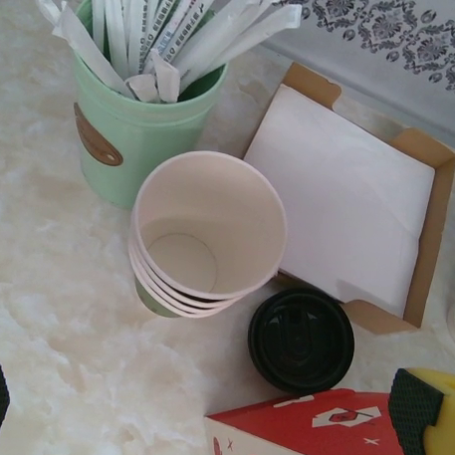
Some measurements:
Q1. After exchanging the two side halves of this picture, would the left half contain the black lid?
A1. Yes

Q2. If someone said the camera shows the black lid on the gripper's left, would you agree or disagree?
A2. Disagree

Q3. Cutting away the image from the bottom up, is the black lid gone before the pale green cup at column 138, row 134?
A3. Yes

